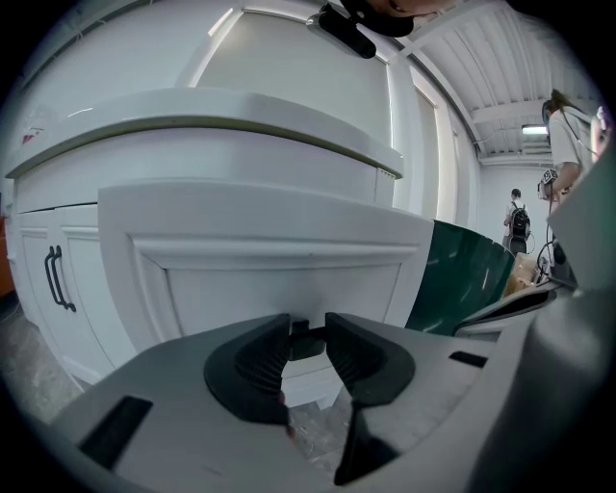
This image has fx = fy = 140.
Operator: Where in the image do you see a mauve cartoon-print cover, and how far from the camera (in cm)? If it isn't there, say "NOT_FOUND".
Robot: NOT_FOUND
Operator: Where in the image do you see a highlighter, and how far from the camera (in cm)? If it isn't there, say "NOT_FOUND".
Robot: NOT_FOUND
Operator: Where in the image can you see a dark handle? If it isn't there, say "NOT_FOUND".
Robot: x=308, y=338
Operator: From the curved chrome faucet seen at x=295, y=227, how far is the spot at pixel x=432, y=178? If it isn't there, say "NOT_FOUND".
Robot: NOT_FOUND
